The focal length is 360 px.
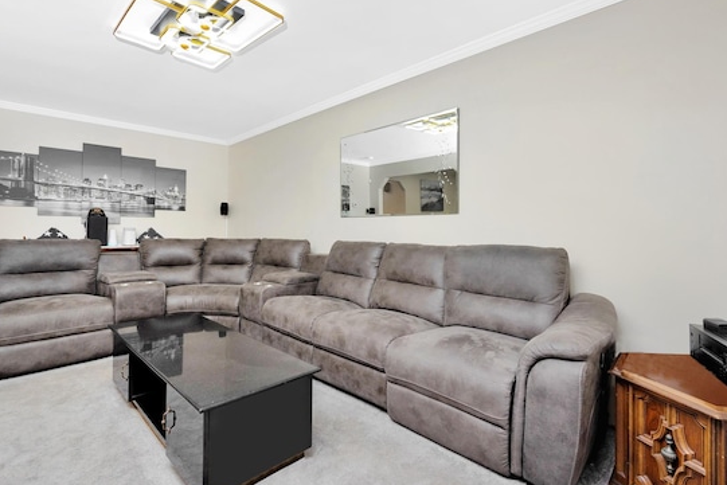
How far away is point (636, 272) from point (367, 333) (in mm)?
1621

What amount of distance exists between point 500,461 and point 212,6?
9.61 ft

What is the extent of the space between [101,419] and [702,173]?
141 inches

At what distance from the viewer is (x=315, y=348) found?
2.66m

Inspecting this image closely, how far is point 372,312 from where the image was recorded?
269 cm

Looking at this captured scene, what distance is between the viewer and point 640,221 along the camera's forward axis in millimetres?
2065

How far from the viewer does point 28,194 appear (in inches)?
168

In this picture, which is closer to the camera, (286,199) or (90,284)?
(90,284)

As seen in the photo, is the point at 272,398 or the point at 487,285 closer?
the point at 272,398

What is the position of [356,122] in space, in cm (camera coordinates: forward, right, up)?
(375, -7, 127)

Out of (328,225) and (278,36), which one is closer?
(278,36)

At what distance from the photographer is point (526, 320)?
215 cm

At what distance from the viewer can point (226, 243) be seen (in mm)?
4592

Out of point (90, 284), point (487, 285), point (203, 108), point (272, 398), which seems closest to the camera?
point (272, 398)

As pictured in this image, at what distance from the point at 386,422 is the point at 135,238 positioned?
14.4ft

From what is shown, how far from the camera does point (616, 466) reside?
5.10ft

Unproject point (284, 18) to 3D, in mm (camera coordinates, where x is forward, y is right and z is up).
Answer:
(2404, -544, 1547)

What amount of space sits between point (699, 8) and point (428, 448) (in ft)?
8.90

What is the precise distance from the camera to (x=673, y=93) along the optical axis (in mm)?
1938

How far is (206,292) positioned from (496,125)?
10.5 ft

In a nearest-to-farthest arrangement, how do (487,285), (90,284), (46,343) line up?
(487,285) < (46,343) < (90,284)

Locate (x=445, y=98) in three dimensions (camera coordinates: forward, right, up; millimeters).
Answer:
(2964, 690, 1213)

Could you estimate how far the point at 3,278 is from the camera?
3182 mm
